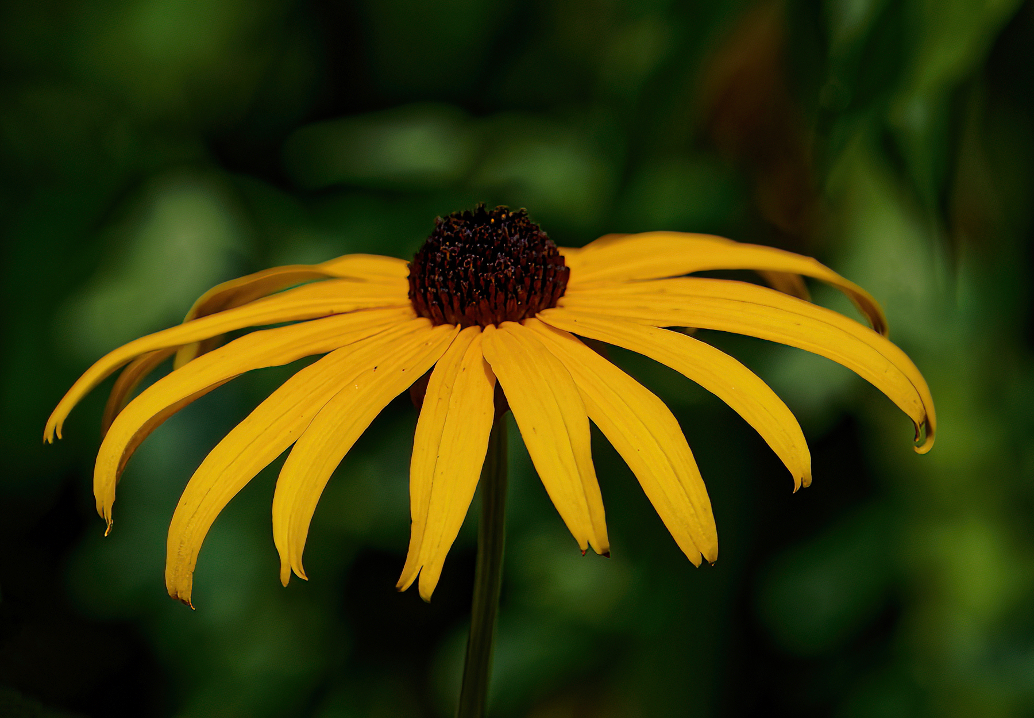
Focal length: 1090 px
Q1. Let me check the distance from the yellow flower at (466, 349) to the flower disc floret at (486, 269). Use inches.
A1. 0.4

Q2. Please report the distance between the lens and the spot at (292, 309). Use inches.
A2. 4.0

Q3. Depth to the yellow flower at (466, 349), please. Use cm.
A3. 9.2

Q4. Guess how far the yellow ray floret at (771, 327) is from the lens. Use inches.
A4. 3.6

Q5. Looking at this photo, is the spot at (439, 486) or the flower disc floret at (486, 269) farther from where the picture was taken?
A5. flower disc floret at (486, 269)

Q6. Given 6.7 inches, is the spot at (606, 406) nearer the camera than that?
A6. Yes

